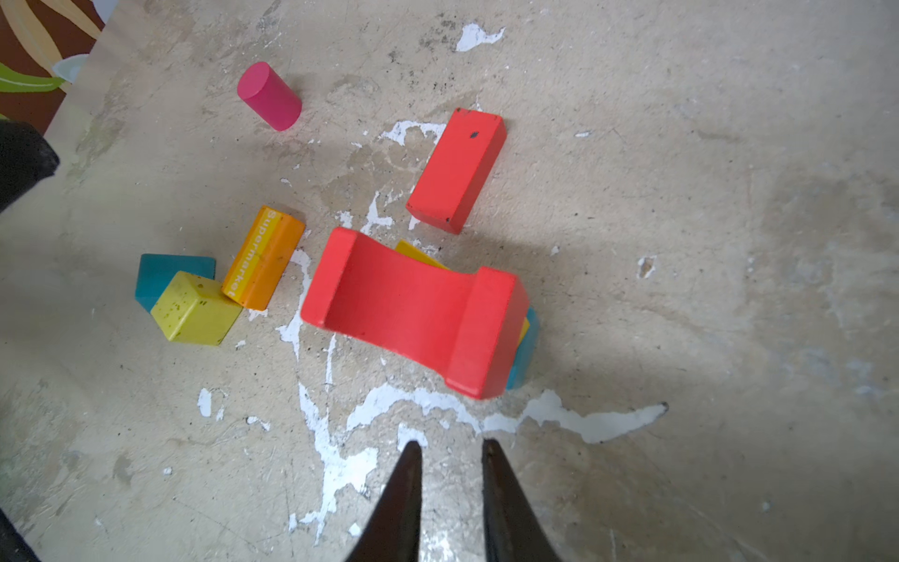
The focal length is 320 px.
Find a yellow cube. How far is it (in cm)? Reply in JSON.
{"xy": [195, 309], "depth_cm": 18.1}
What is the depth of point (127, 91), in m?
0.352
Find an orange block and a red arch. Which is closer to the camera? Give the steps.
Orange block: at (265, 258), depth ~ 19.2 cm
Red arch: at (413, 310), depth ~ 9.6 cm
Comparison: 9.6 < 19.2
Closer to the camera: red arch
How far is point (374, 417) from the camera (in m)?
0.158
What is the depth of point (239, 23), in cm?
30.9
